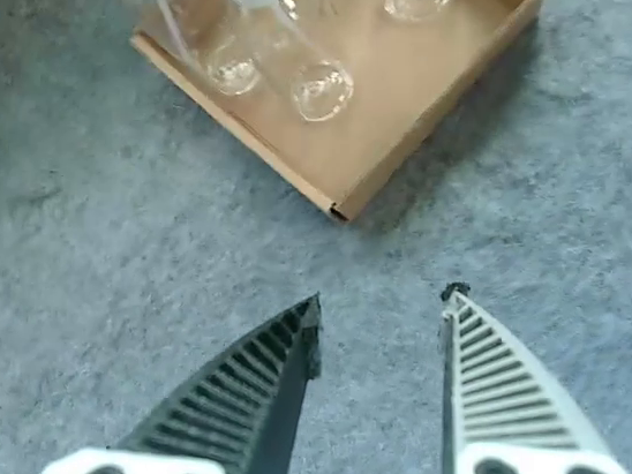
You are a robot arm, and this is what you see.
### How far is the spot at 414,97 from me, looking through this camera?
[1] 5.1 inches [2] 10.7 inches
2

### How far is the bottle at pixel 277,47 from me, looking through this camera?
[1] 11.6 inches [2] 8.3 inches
1

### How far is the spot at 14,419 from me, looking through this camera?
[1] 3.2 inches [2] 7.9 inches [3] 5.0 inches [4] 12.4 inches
4

